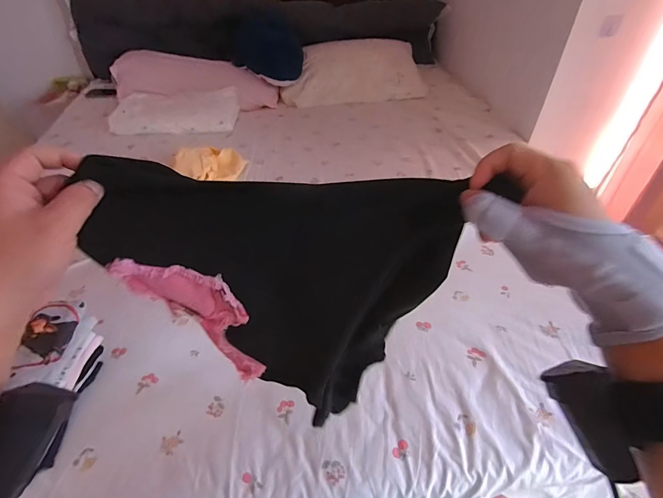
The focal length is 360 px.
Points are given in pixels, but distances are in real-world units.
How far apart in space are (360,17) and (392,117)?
1.764ft

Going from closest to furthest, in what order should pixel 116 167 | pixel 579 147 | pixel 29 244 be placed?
pixel 29 244 < pixel 116 167 < pixel 579 147

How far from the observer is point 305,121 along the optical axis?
4.885ft

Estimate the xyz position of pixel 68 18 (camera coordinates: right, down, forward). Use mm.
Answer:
(-1196, -1046, 1630)

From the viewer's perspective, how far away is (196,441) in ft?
1.852

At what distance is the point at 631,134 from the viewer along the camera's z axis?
115.1cm

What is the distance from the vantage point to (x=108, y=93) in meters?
1.616

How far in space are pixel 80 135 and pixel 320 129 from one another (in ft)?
3.141

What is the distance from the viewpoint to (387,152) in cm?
127.3

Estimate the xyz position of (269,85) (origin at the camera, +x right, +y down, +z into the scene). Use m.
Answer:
(-0.283, -0.741, 1.622)

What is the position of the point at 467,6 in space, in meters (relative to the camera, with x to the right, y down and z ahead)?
(0.565, -1.008, 1.490)

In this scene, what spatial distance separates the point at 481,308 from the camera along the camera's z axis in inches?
28.74

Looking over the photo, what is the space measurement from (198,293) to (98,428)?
422mm

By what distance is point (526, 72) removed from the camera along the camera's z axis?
4.086 ft

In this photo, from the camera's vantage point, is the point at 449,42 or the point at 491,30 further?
the point at 449,42

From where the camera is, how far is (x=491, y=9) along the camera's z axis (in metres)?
1.373

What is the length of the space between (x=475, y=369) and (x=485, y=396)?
0.048 metres

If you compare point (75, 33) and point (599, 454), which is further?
point (75, 33)

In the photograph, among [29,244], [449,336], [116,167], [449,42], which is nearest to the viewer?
[29,244]

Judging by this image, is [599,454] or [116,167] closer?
[599,454]

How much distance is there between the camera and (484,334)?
2.242 feet

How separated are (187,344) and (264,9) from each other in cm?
147.2

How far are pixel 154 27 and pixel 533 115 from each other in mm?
1690
